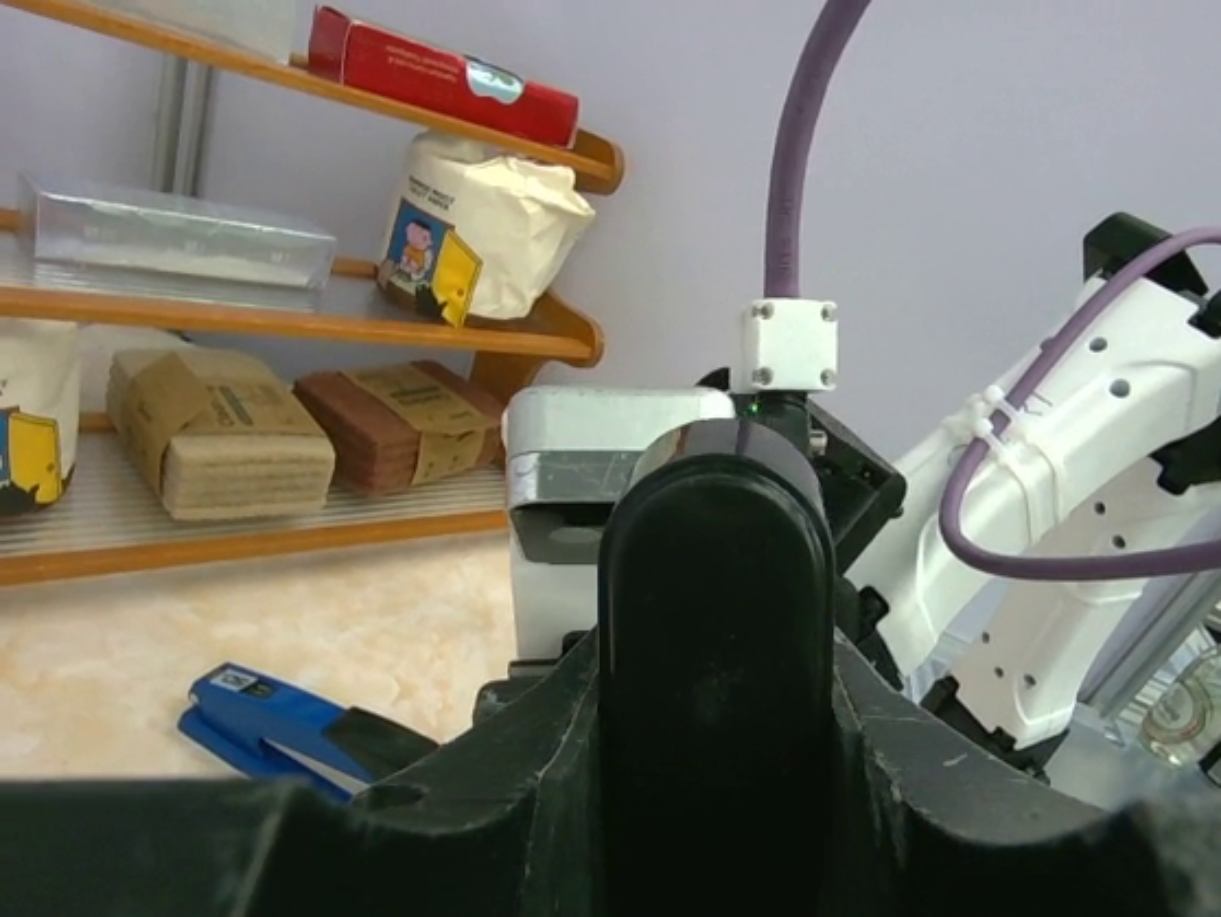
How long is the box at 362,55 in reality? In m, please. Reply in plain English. The maximum extent of the box at 362,55 is roughly 0.192 meters.
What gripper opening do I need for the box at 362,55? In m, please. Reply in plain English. Measured across, the box at 362,55 comes to 0.040 meters.
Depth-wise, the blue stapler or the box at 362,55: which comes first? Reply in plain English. For the blue stapler versus the box at 362,55, closer to the camera is the blue stapler.
